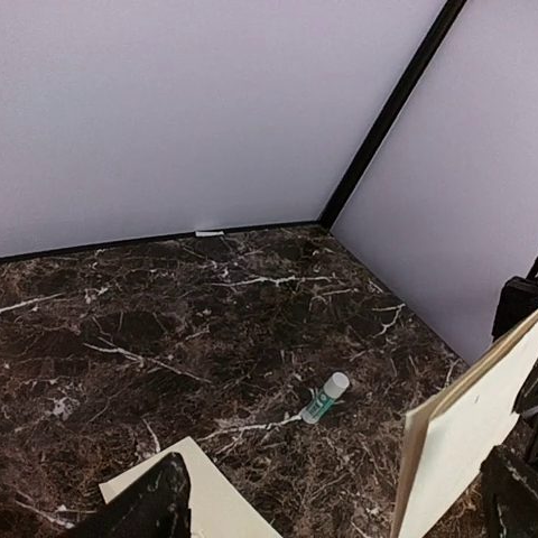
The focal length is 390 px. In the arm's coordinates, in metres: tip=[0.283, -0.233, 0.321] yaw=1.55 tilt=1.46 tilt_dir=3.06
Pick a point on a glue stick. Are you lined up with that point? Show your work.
Glue stick: pixel (339, 381)
Where the gripper would land if it went straight down: below the picture
Error right in the picture ~ 0.125 m
Error up in the picture ~ 0.262 m
Picture right, in the arm's axes = (cos(yaw), sin(yaw)) = (cos(1.55), sin(1.55)) = (0.021, 1.000)
Picture up, in the arm's axes = (-sin(yaw), cos(yaw)) = (-1.000, 0.021)
Move = error right * picture right + error up * picture up = 0.125 * (0.021, 1.000) + 0.262 * (-1.000, 0.021) = (-0.259, 0.131) m
Goal = tip + move = (0.283, -0.233) + (-0.259, 0.131) = (0.024, -0.102) m
Distance to move = sqrt((-0.259)**2 + 0.131**2) = 0.290 m
Lined up (within 0.02 m)? 0.290 >= 0.02, so no
